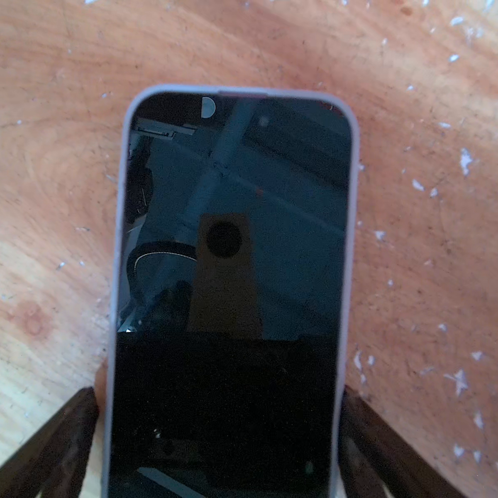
Operator: To put the pale phone case located at [120, 216] where the cased phone is, should it go right or left in the photo?
Robot: right
Operator: which way vertically in the image should the gripper go to move toward the pale phone case located at [120, 216], down or up?
Robot: up
